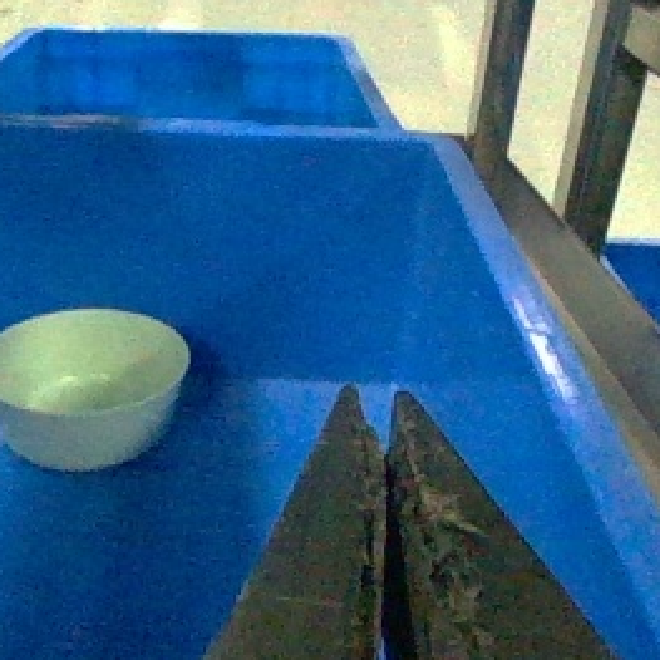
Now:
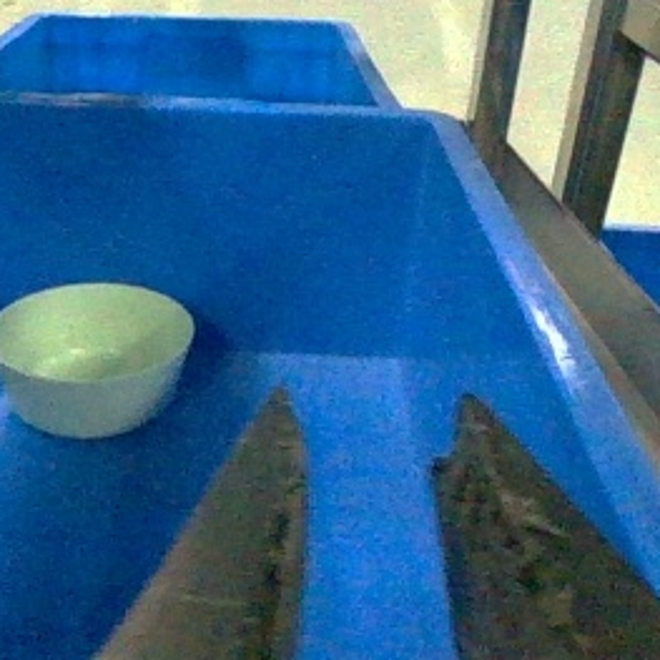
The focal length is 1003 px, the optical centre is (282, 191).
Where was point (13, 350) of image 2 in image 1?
[4, 380]
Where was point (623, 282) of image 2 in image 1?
[626, 302]
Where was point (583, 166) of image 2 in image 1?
[585, 183]
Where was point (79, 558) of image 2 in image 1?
[71, 598]
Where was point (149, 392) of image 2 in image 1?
[143, 423]
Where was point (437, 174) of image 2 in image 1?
[437, 196]
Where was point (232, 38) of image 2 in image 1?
[229, 53]
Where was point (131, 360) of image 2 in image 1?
[125, 389]
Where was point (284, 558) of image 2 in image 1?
on the gripper
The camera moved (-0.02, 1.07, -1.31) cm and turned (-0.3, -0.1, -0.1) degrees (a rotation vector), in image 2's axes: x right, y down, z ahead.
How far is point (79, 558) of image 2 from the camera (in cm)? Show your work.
In image 1: (71, 598)
Lens distortion: small
With the camera's turn undone = (71, 598) rotated by (0.3, 0.1, 0.1) degrees = (73, 591)
Disparity in y = 591 - 558 = 33 px
Pixels from centre = 591 - 191 = 400 px
Depth = (focal length * move down - pixels from centre * move ahead) / disparity = (1003 * 1.07 - 400 * (-1.31)) / 33 = (1073.21 - (-524)) / 33 = 1597.21 / 33 = 48.4 cm
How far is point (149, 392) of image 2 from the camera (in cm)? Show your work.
In image 1: (143, 423)
Lens distortion: small
With the camera's turn undone = (143, 423) rotated by (0.3, 0.1, 0.1) degrees = (145, 417)
Disparity in y = 417 - 392 = 25 px
Pixels from centre = 417 - 191 = 226 px
Depth = (focal length * move down - pixels from centre * move ahead) / disparity = (1003 * 1.07 - 226 * (-1.31)) / 25 = (1073.21 - (-296.06)) / 25 = 1369.27 / 25 = 54.8 cm
